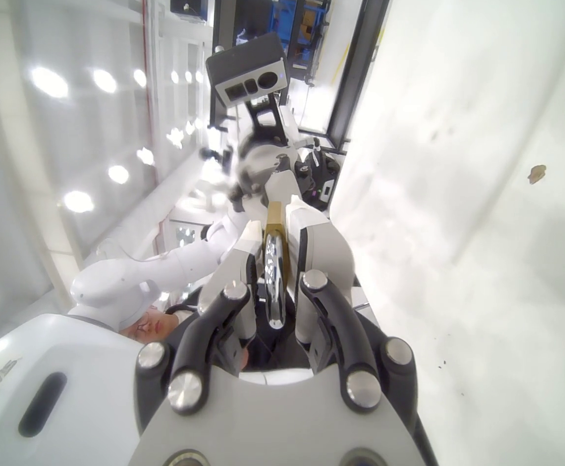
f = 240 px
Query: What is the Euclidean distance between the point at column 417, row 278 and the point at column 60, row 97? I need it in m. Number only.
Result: 4.23
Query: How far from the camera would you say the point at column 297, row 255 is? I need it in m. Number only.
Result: 0.10
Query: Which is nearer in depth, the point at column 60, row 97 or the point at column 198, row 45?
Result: point at column 60, row 97
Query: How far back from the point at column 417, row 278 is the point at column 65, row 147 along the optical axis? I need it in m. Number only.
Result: 2.68
